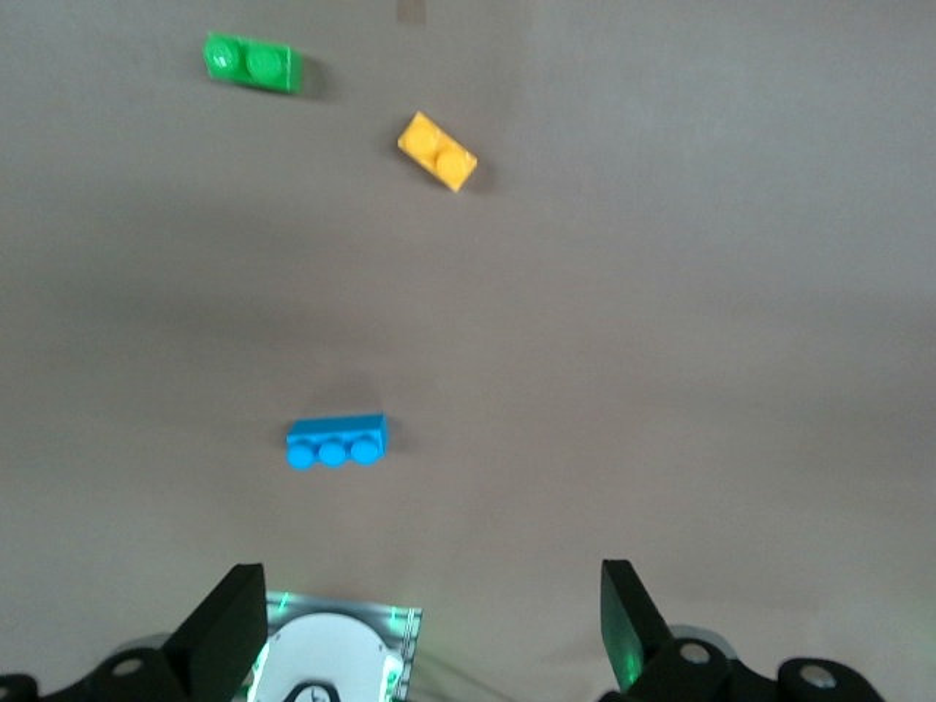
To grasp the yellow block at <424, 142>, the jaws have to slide left.
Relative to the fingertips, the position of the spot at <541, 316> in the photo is higher.
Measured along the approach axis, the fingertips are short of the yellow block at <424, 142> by 30.9 centimetres.
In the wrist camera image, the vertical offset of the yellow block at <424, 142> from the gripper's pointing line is 20.8 centimetres up.
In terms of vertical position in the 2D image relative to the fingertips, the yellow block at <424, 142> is further up.
